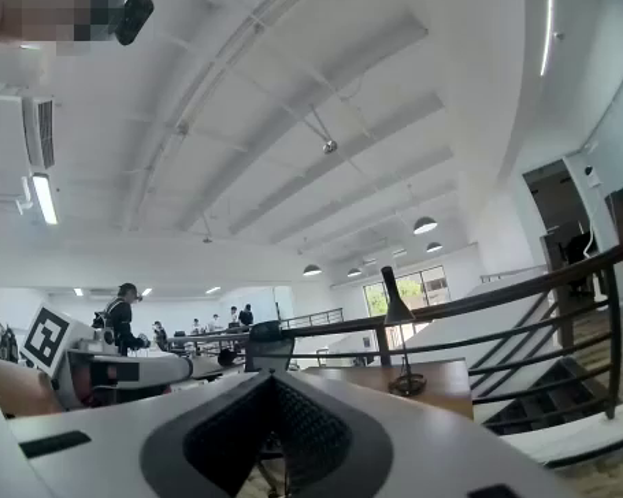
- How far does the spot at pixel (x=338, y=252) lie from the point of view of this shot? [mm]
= 7657
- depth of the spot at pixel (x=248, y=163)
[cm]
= 326.3
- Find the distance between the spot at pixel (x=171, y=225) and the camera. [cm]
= 444.4
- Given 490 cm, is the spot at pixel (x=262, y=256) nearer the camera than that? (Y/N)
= N
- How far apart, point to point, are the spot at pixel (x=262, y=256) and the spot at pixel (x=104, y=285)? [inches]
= 174.4
